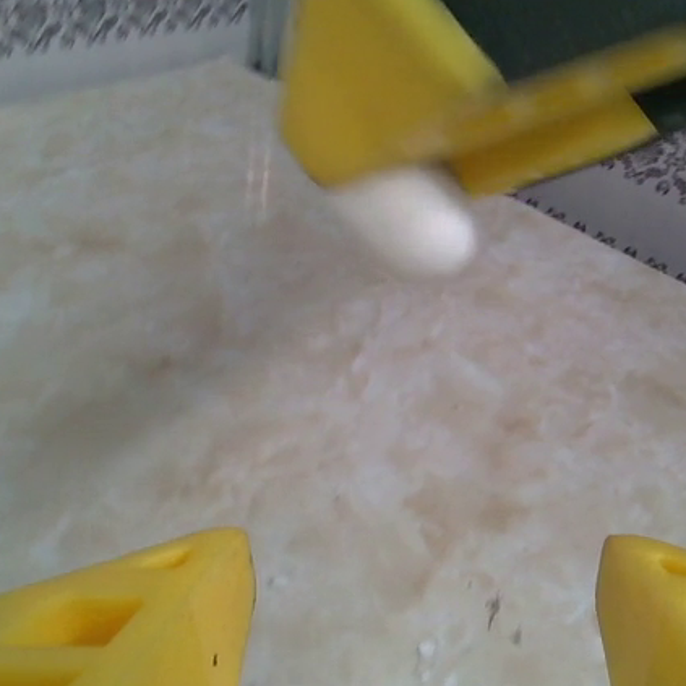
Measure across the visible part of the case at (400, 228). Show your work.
Real span ≈ 2.0 cm
Endpoints: (362, 242), (465, 207)
Span in the image = √((465 - 362)² + (242 - 207)²) = 109 px
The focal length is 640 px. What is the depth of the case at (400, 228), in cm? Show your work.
Distance from the camera = focal length × real span / span in the image = 640 × 2.0 / 109 = 11.7 cm
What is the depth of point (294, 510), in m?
0.321
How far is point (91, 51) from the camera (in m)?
0.619
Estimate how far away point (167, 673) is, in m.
0.062
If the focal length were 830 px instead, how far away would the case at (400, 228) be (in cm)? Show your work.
Distance from the camera = focal length × real span / span in the image = 830 × 2.0 / 109 = 15.2 cm
